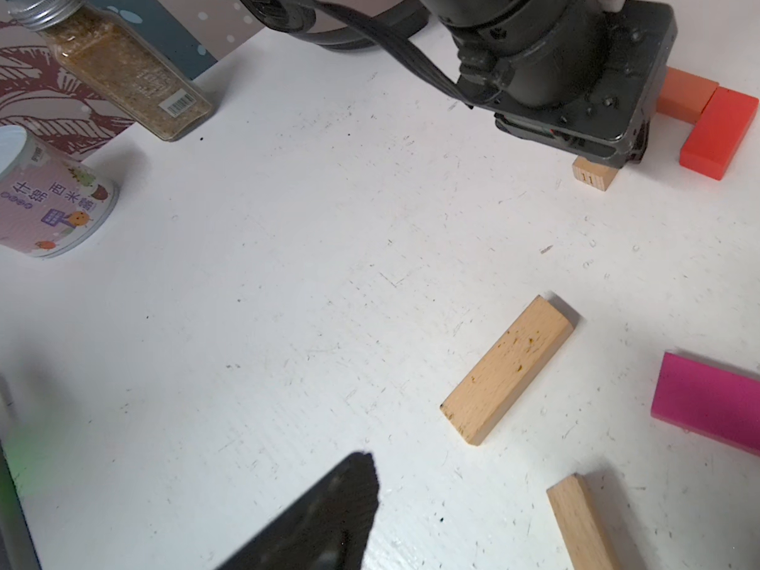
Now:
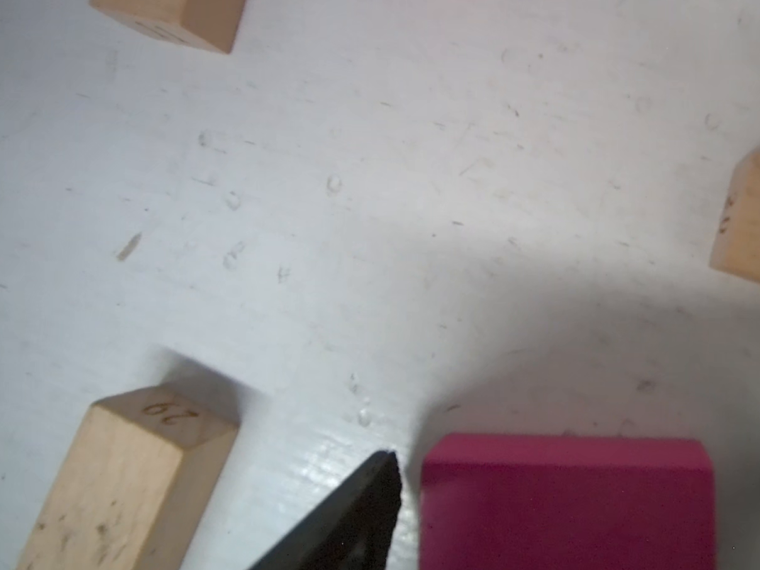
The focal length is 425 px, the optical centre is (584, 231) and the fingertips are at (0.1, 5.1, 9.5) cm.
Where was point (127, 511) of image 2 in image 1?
[542, 336]
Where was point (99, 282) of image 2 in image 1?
[531, 258]
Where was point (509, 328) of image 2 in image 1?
[700, 325]
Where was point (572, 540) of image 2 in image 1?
[724, 404]
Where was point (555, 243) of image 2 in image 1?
[728, 296]
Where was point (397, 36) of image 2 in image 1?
[674, 201]
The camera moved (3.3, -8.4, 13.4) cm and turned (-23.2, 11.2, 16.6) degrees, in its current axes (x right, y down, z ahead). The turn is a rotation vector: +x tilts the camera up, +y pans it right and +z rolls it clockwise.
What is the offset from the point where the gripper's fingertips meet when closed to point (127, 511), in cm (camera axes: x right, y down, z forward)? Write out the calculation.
In image 1: (542, 336)
Lens distortion: small
With the camera's turn undone = (542, 336) rotated by (23.2, -11.2, -16.6) degrees = (465, 184)
Shift in x = 465 − 127 = 338 px
Pixels from centre = 465 − 584 = -119 px
Depth = (focal length × move right − pixels from centre × move ahead) ÷ shift = (425 × 3.3 − (-119) × 13.4) ÷ 338 = (1402.5 − (-1594.6)) ÷ 338 = 2997.1 ÷ 338 = 8.9 cm
Right of the camera ≈ -9.7 cm
Down from the camera ≈ 5.5 cm
From the fingertips = (right, down, depth) − fingertips = (-9.7, 5.5, 8.9) − (0.1, 5.1, 9.5) = (-9.8, 0.4, -0.6) cm
Would closing now pinch that exact spot? no
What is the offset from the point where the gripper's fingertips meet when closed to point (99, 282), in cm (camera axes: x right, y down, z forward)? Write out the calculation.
In image 1: (531, 258)
Lens distortion: small
With the camera's turn undone = (531, 258) rotated by (23.2, -11.2, -16.6) degrees = (423, 108)
Shift in x = 423 − 99 = 324 px
Pixels from centre = 423 − 584 = -161 px
Depth = (focal length × move right − pixels from centre × move ahead) ÷ shift = (425 × 3.3 − (-161) × 13.4) ÷ 324 = (1402.5 − (-2157.4)) ÷ 324 = 3559.9 ÷ 324 = 11.0 cm
Right of the camera = (x − centre x) × depth ÷ focal length = (99 − 584) × 11.0 ÷ 425 = -12.6 cm
Down from the camera = (y − centre y) × depth ÷ focal length = (282 − 231) × 11.0 ÷ 425 = 1.3 cm
From the fingertips = (right, down, depth) − fingertips = (-12.6, 1.3, 11.0) − (0.1, 5.1, 9.5) = (-12.7, -3.8, 1.5) cm
Would closing now pinch that exact spot? no
